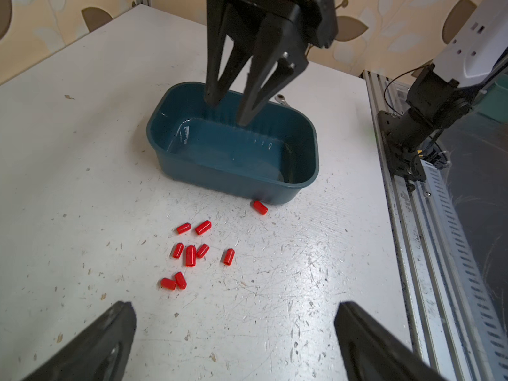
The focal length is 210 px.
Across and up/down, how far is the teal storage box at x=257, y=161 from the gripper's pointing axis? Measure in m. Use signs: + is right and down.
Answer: [0.037, 0.041]
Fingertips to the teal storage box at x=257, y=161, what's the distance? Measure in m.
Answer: 0.298
